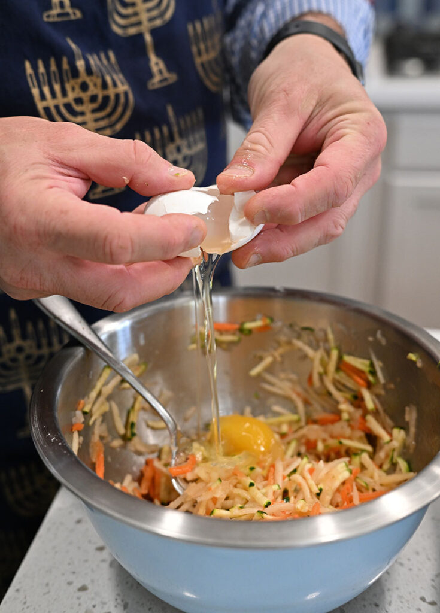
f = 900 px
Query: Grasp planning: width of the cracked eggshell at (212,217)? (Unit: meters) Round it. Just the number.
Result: 0.04
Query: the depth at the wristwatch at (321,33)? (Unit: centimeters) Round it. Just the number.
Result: 62
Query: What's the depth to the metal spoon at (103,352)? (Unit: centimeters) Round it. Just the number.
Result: 54
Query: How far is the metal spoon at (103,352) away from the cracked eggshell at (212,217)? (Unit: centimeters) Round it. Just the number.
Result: 11
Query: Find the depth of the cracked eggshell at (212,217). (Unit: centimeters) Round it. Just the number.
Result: 50
